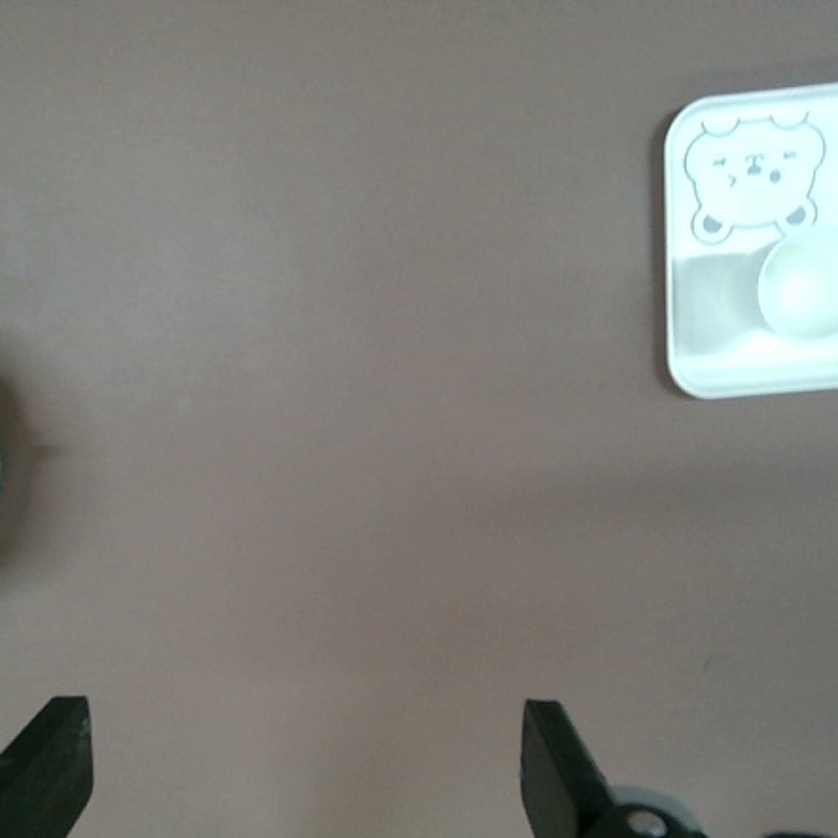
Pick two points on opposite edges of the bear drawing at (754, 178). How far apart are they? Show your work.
Physical size ≈ 8.9 cm
Edges: (695, 186), (815, 171)
Size in the image = √((815 - 695)² + (186 - 171)²) = 121 px
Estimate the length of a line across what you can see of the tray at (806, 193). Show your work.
Physical size ≈ 22.3 cm
Edges: (806, 87), (813, 387)
Size in the image = √((813 - 806)² + (387 - 87)²) = 300 px
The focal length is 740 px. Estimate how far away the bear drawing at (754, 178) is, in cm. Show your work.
Distance from the camera = focal length · physical size / size in the image = 740 · 8.9 / 121 = 54.4 cm
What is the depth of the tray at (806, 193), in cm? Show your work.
Distance from the camera = focal length · physical size / size in the image = 740 · 22.3 / 300 = 55.0 cm
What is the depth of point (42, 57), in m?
0.56
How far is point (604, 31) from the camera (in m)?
0.54
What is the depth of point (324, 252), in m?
0.58
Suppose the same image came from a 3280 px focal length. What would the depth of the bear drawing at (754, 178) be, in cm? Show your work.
Distance from the camera = focal length · physical size / size in the image = 3280 · 8.9 / 121 = 241.3 cm
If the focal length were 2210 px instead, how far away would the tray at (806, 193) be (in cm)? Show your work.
Distance from the camera = focal length · physical size / size in the image = 2210 · 22.3 / 300 = 164.3 cm
